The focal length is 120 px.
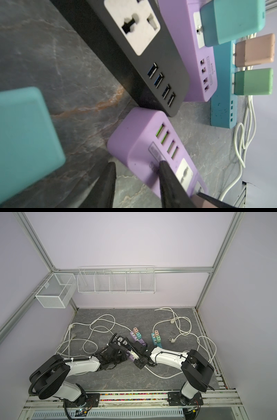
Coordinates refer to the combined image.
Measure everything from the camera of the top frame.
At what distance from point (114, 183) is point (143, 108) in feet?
0.198

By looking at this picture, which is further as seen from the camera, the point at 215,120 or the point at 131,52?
the point at 215,120

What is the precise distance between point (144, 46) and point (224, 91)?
0.205m

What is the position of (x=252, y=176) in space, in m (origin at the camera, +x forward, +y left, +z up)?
(0.525, -0.490, -0.291)

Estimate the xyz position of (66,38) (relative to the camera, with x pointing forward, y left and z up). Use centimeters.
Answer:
(7.7, 4.9, 4.2)

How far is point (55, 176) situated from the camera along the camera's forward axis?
7.8 cm

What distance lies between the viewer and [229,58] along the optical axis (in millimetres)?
208

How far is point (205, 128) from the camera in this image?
8.93 inches

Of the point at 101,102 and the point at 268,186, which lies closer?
the point at 101,102

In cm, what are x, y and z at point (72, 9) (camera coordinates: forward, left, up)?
(6.7, 4.0, 5.2)

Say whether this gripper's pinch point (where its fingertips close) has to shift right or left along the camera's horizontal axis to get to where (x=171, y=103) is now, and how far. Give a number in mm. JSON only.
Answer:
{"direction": "right", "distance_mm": 33}

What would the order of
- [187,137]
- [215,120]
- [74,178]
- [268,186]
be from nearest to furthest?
[74,178], [187,137], [215,120], [268,186]

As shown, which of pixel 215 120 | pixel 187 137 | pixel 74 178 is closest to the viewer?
pixel 74 178

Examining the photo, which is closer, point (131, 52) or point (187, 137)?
point (131, 52)

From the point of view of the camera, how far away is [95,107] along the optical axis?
0.303 feet

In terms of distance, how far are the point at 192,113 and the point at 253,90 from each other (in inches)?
4.59

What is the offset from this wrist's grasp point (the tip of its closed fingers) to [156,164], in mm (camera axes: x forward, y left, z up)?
(0, -18, 4)

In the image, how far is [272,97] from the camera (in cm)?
49.7

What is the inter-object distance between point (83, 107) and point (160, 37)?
7.8 cm

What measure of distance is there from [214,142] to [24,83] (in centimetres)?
31.6

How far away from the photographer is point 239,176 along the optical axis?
34.8 centimetres

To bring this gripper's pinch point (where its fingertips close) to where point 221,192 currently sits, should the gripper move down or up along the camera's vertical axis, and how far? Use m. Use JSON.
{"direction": "down", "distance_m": 0.162}

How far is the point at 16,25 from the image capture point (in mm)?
62

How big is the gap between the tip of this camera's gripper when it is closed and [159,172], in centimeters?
2.1

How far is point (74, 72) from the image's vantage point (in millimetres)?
82

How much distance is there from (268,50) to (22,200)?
0.327m

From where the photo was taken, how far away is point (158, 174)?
0.318 ft
